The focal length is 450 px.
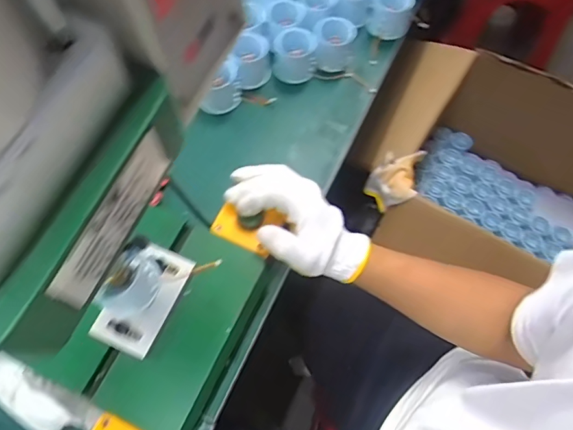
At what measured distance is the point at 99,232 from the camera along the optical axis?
0.187 metres

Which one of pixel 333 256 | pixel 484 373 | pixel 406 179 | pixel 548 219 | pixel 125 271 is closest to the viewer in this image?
pixel 125 271

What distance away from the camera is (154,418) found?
0.445 metres

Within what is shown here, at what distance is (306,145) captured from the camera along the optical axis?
1.975 feet

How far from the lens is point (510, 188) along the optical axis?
1253 mm

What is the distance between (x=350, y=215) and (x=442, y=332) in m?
0.842

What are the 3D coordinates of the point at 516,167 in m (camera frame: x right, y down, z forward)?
(1.051, -0.215, 2.016)

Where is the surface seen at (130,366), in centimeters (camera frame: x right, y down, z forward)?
(-15.3, 14.9, 44.3)

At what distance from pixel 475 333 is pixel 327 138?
12.01 inches

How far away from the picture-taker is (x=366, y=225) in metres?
1.344

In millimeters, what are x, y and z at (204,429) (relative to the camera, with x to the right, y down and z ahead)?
(-85, 220, 464)

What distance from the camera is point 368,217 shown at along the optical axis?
1342mm

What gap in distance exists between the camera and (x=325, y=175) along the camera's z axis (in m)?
0.590

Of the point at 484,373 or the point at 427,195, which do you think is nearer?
the point at 484,373

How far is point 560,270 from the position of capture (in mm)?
457

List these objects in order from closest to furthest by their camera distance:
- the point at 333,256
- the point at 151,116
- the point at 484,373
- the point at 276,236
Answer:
the point at 151,116
the point at 276,236
the point at 333,256
the point at 484,373

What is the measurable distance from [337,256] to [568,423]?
0.267 m

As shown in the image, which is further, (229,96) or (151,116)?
(229,96)

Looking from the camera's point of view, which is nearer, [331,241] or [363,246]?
[331,241]

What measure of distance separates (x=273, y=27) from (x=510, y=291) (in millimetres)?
469

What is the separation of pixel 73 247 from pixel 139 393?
319mm

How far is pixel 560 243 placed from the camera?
3.921 ft

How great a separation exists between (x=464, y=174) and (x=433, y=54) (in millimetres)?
350
